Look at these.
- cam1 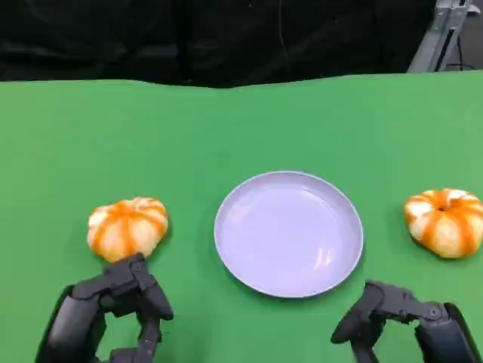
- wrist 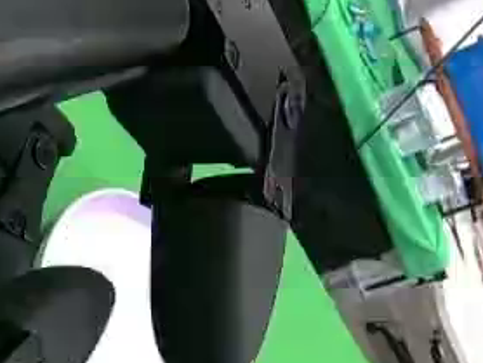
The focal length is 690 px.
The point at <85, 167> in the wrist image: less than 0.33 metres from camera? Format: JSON {"estimate": false}
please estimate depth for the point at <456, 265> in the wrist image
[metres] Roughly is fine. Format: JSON {"estimate_m": 1.39}
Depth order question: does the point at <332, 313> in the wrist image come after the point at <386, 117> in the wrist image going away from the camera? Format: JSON {"estimate": false}
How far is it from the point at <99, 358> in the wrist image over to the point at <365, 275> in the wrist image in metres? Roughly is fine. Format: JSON {"estimate_m": 0.81}
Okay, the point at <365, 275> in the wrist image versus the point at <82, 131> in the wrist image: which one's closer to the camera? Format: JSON {"estimate": "point at <82, 131> in the wrist image"}
